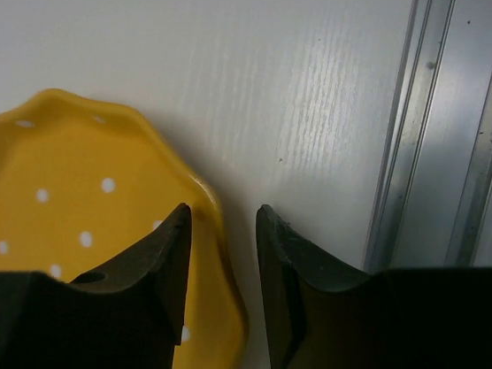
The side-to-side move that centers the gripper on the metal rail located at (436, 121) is 8 cm to the right.
